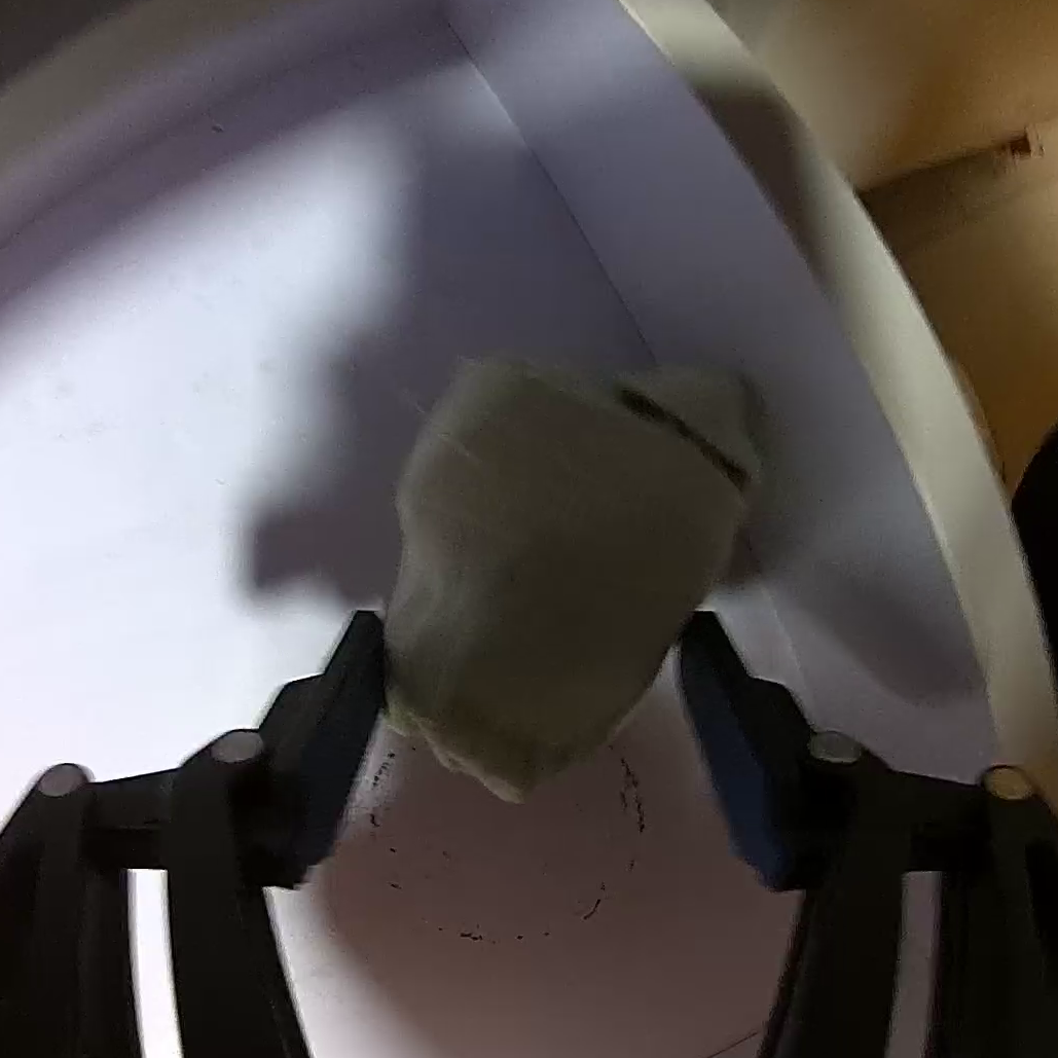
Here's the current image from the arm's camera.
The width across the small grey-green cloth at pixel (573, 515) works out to 2 inches.
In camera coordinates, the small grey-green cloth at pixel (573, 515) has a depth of 4 inches.
